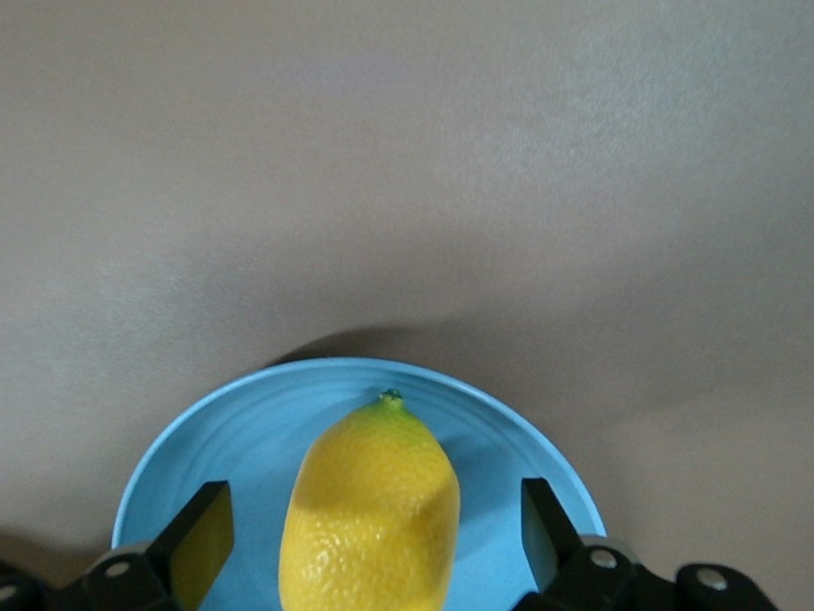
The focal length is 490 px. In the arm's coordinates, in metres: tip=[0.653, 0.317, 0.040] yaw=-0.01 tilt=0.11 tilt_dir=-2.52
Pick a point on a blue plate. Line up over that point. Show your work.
Blue plate: pixel (247, 435)
Going straight down, the gripper lands at: (377, 486)
Offset right in the picture ≈ -0.061 m
Offset up in the picture ≈ -0.002 m
Picture right, in the arm's axes = (cos(yaw), sin(yaw)) = (cos(-0.01), sin(-0.01)) = (1.000, -0.010)
Picture up, in the arm's axes = (-sin(yaw), cos(yaw)) = (0.010, 1.000)
Move = offset right × picture right + offset up × picture up = -0.061 × (1.000, -0.010) + (-0.002) × (0.010, 1.000) = (-0.061, -0.001) m
Goal = tip + move = (0.653, 0.317) + (-0.061, -0.001) = (0.592, 0.316) m
Length of the move = √((-0.061)² + (-0.001)²) = 0.061 m
Lined up before moving (within 0.02 m)? 0.061 ≥ 0.02, so no
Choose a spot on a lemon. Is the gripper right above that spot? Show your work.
Lemon: pixel (372, 518)
Going straight down, the gripper lands at: (377, 486)
Offset right in the picture ≈ 0.001 m
Offset up in the picture ≈ -0.002 m
Picture right, in the arm's axes = (cos(yaw), sin(yaw)) = (cos(-0.01), sin(-0.01)) = (1.000, -0.010)
Picture up, in the arm's axes = (-sin(yaw), cos(yaw)) = (0.010, 1.000)
Move = offset right × picture right + offset up × picture up = 0.001 × (1.000, -0.010) + (-0.002) × (0.010, 1.000) = (0.001, -0.002) m
Goal = tip + move = (0.653, 0.317) + (0.001, -0.002) = (0.654, 0.315) m
Length of the move = √(0.001² + (-0.002)²) = 0.002 m
Lined up (within 0.02 m)? 0.002 < 0.02, so yes
